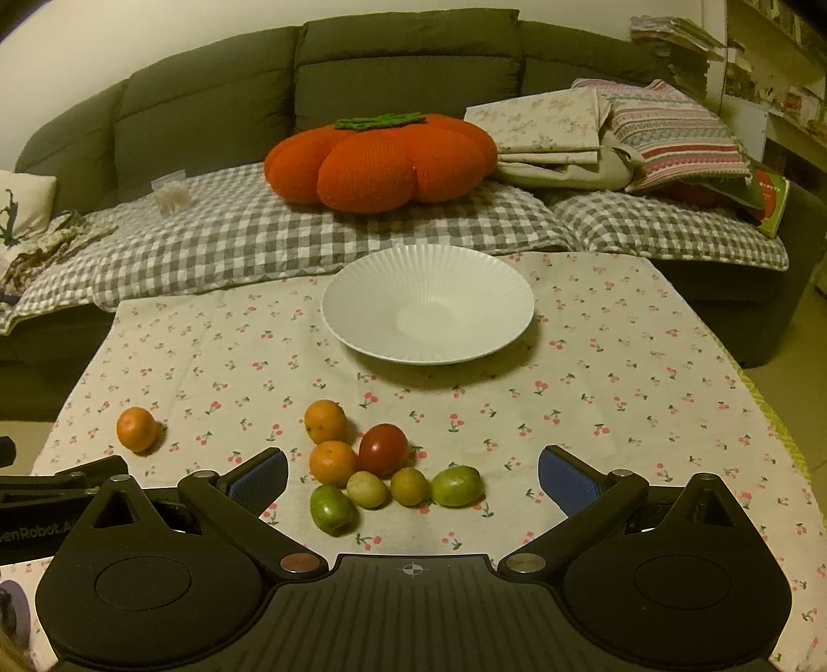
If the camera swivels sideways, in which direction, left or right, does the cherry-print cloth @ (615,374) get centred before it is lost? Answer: right
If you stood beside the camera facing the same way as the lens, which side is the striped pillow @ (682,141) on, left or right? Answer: right
